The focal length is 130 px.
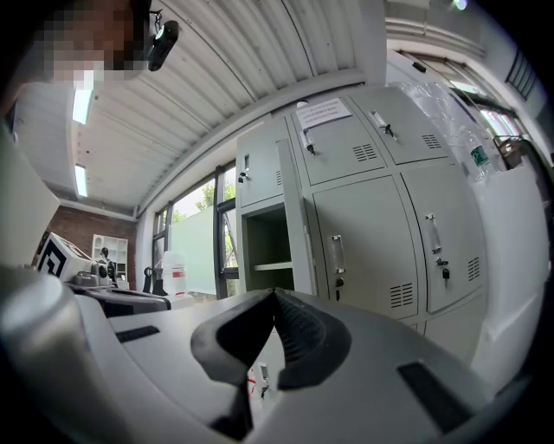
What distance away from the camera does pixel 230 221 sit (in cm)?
160.5

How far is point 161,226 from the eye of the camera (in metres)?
2.541

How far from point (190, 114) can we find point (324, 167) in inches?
71.52

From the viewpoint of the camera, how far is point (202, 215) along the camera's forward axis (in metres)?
1.825

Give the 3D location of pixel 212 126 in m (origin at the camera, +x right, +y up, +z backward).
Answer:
(-0.855, 1.279, -1.396)

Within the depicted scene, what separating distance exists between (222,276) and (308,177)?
4.764ft

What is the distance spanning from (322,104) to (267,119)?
1.016m

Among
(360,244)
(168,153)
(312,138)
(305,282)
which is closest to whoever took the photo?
(305,282)

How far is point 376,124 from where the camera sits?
0.345 meters

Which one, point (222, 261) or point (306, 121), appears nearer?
point (306, 121)

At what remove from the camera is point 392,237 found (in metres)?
0.285

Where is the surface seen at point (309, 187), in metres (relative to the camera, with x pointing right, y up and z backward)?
(0.107, 0.116, -0.418)

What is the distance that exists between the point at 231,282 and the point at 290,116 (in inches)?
65.69

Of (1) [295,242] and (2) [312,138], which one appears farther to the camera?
(2) [312,138]

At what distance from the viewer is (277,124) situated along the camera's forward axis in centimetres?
54.2

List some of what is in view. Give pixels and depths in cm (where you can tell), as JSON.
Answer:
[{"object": "window", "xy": [194, 244]}, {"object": "paper note", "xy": [320, 111], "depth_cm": 45.4}, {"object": "grey locker bank", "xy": [389, 217], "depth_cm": 29.7}]

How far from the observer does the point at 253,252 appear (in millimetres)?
531

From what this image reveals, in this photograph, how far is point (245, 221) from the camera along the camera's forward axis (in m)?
0.530
